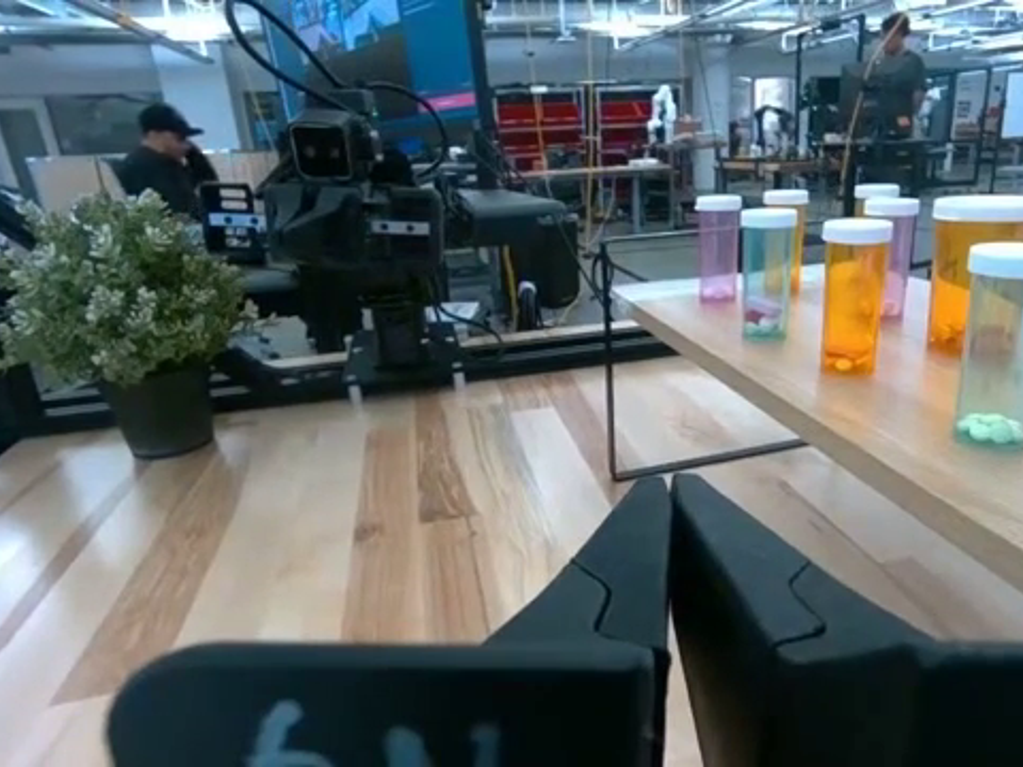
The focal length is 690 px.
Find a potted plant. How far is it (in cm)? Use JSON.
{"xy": [122, 316], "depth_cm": 50.8}
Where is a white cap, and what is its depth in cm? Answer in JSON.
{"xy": [1000, 258], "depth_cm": 21.1}
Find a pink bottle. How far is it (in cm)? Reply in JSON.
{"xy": [715, 205], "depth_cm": 41.0}
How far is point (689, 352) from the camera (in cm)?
35.9
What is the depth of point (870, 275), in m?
0.278
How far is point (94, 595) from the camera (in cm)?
41.4
